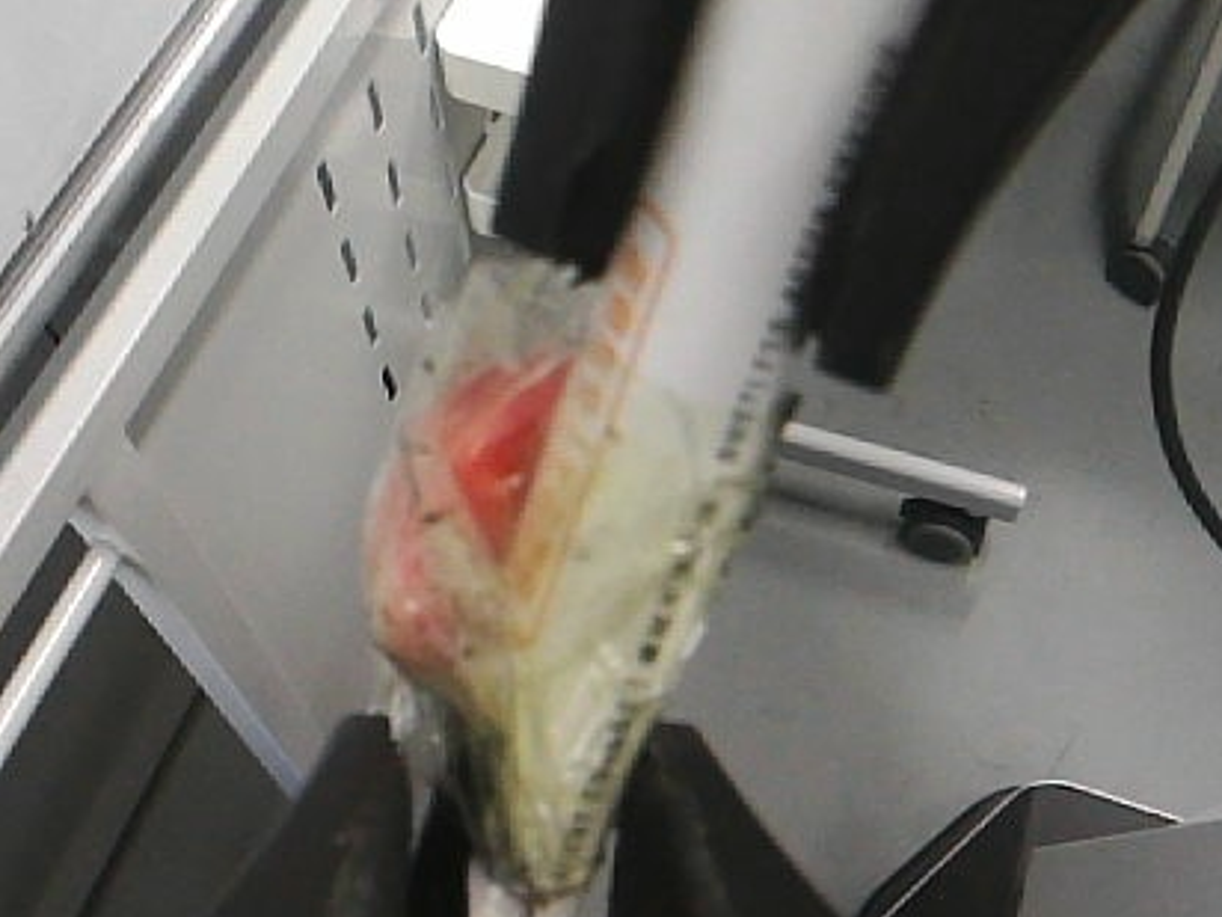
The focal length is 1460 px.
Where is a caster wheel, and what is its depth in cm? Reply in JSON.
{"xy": [944, 532], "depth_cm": 116.7}
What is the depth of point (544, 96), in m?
0.092
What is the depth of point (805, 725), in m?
1.111
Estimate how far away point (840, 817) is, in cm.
107.0
